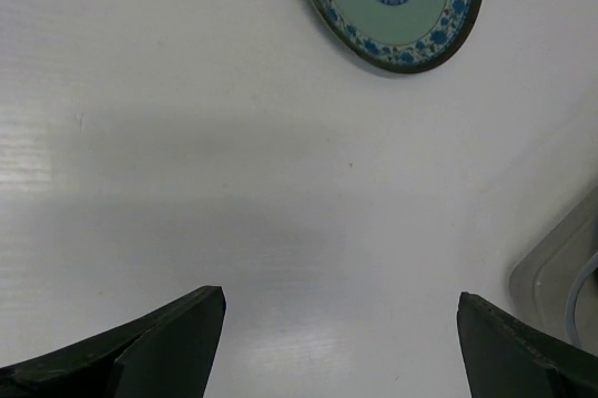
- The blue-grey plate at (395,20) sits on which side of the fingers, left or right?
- Right.
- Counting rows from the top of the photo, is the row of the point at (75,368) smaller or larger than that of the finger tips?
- Larger.
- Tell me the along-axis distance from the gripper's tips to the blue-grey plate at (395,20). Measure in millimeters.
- 229 millimeters.
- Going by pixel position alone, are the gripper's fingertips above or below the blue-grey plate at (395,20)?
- Below.
